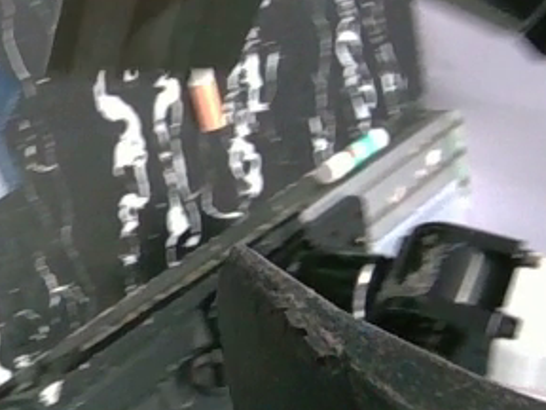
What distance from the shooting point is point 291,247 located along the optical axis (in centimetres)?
59.8

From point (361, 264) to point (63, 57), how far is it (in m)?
0.396

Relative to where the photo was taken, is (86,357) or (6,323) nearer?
(6,323)

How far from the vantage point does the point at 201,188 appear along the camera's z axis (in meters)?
0.517

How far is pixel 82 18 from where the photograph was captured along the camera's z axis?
185 mm

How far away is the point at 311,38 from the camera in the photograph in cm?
61.2

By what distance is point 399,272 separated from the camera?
0.530 metres

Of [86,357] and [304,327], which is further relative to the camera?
[86,357]

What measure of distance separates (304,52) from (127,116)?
18.9cm

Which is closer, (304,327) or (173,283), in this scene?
(304,327)

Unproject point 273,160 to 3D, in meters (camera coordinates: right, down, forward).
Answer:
(-0.002, -0.031, 0.581)

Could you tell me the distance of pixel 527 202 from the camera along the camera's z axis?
2.670 ft

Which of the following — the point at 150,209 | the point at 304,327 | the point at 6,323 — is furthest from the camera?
the point at 150,209

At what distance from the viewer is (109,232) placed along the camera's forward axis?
449mm

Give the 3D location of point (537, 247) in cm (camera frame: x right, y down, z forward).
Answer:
(23.0, 3.7, 82.8)

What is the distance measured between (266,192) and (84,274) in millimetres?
174

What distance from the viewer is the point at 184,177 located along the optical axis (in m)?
0.501

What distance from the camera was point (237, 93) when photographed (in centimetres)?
54.1

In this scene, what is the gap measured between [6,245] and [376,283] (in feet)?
0.837

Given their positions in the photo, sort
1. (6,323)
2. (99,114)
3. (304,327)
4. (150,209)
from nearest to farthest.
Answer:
(304,327) → (6,323) → (99,114) → (150,209)

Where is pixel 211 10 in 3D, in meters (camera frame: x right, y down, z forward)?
(-0.015, -0.046, 0.196)

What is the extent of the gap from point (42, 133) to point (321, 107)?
272 millimetres

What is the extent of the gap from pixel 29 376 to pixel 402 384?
0.354m
